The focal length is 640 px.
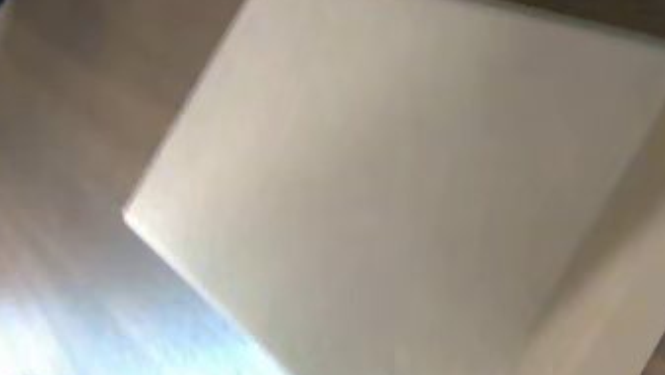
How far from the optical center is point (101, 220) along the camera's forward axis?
1.961ft

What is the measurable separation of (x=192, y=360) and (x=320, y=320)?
10.20 inches

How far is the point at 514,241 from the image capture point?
0.603 feet

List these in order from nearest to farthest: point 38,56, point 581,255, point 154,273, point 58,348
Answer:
point 581,255 → point 154,273 → point 58,348 → point 38,56

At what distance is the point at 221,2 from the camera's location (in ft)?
1.709

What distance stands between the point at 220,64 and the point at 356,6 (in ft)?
0.283

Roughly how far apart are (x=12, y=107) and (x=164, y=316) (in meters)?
0.448

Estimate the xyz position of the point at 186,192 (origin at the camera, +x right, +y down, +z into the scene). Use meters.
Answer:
(-0.068, 0.003, 0.311)

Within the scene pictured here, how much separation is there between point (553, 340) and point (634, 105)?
6.7cm

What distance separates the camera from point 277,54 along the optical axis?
284mm

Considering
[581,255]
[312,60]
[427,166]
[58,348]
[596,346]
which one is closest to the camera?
[581,255]

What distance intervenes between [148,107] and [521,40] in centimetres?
43.0

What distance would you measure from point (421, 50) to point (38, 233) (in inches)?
22.99

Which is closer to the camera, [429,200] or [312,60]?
[429,200]

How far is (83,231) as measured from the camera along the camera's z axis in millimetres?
620

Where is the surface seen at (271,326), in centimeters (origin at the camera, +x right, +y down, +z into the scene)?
(-2.3, 5.5, 25.1)

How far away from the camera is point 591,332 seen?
18.4 centimetres

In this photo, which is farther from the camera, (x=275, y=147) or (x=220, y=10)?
(x=220, y=10)

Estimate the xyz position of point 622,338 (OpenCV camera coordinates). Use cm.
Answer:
(10.0, 5.2, 20.8)

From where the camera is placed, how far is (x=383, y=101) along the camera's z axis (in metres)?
0.233

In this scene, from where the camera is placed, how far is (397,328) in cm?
20.8

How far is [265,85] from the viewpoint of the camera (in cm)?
28.5

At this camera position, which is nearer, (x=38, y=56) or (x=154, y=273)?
(x=154, y=273)
